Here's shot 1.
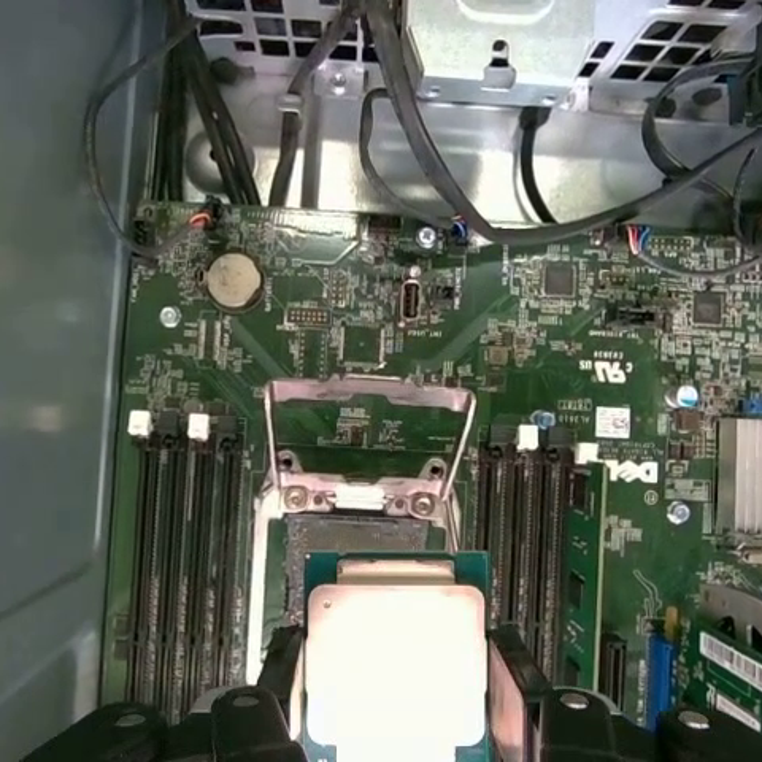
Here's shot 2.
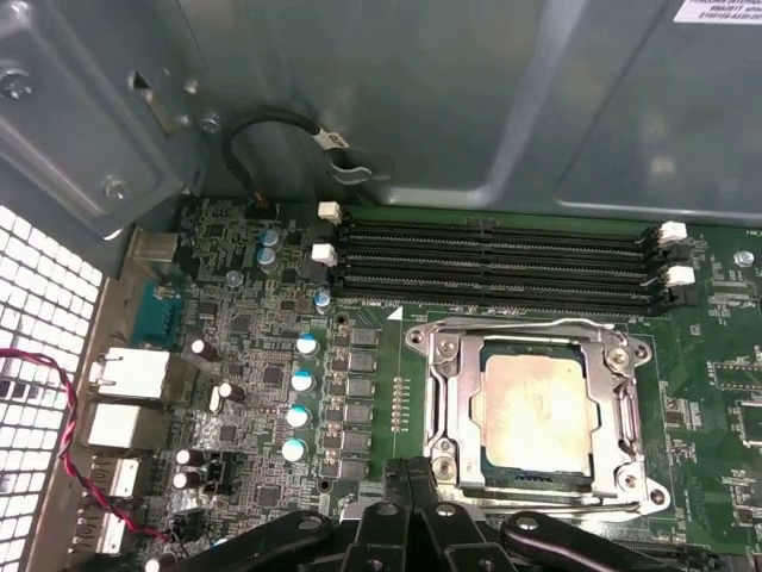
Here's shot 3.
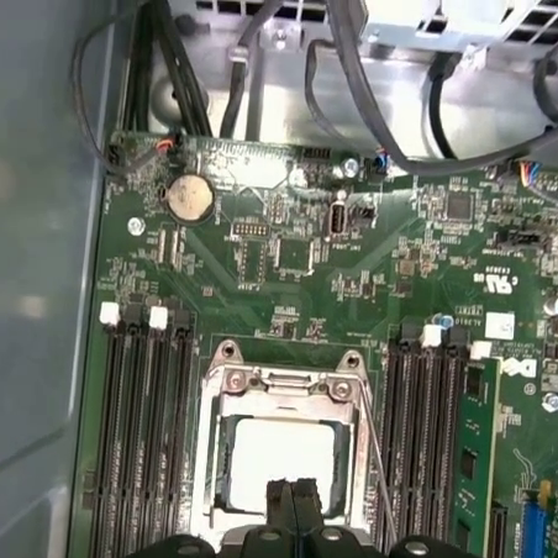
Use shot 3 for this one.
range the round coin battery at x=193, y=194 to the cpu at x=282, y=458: 12.1 centimetres
